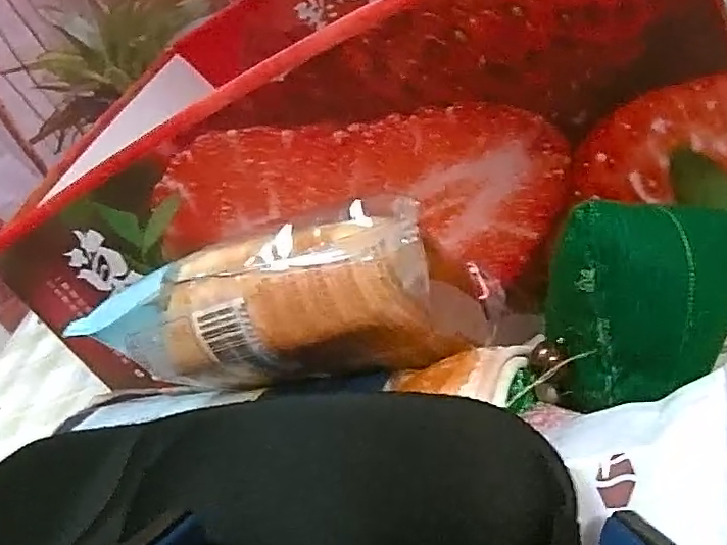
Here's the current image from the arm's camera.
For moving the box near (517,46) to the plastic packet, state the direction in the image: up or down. down
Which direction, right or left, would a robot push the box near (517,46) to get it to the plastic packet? left
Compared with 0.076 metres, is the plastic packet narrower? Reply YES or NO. YES
